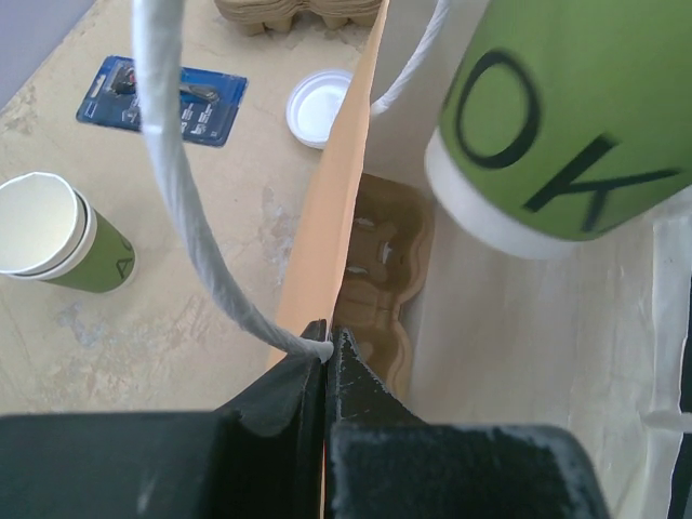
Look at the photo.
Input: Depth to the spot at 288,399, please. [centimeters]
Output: 8.1 cm
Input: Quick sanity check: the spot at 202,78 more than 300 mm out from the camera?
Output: yes
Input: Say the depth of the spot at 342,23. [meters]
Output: 0.533 m
